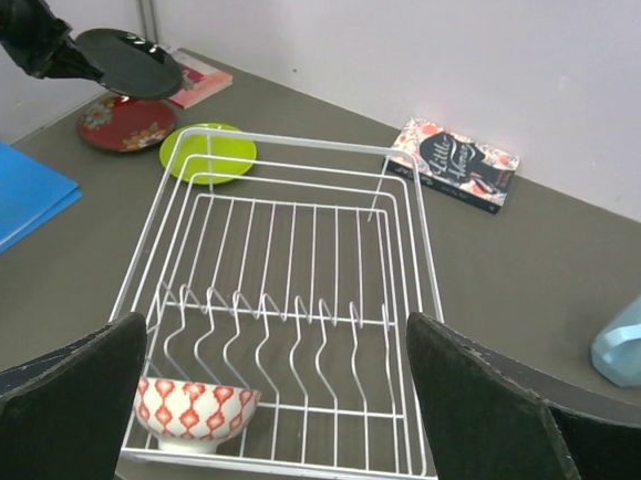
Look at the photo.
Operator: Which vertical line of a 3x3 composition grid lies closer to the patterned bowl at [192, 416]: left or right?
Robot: left
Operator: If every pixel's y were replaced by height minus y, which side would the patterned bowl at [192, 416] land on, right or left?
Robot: left
